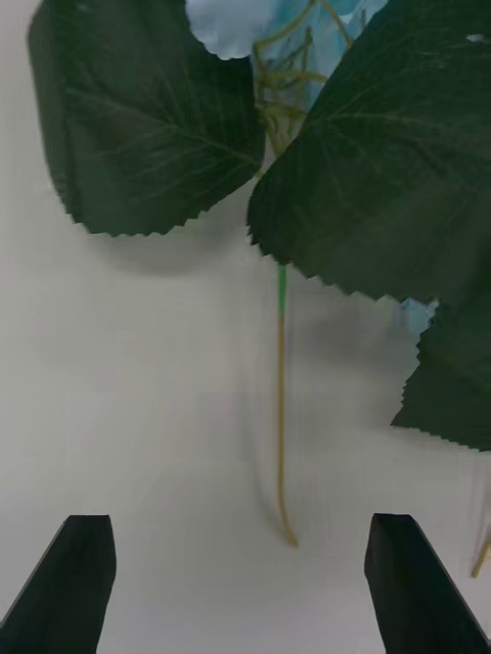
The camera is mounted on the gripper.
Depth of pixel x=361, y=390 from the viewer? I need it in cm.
Its depth is about 22.8 cm.
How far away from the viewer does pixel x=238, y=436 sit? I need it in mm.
About 220 mm.
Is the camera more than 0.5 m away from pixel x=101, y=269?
No
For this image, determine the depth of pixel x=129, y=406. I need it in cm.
20.4 cm or so.
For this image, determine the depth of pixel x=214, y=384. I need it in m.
The depth is 0.211 m.
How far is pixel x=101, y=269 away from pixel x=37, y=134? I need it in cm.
About 6.3 cm.
